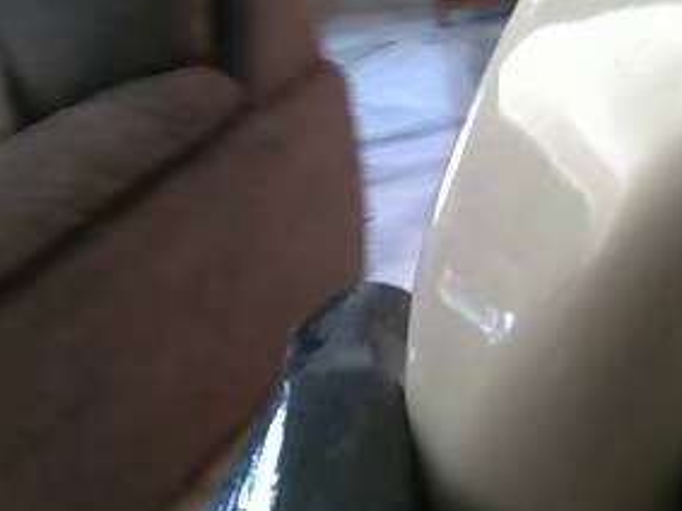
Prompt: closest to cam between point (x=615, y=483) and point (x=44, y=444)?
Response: Point (x=615, y=483)

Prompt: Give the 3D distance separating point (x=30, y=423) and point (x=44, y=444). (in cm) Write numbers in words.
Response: Three centimetres

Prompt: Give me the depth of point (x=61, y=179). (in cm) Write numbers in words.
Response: One hundred one centimetres

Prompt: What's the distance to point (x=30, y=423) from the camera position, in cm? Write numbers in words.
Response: Ninety-eight centimetres

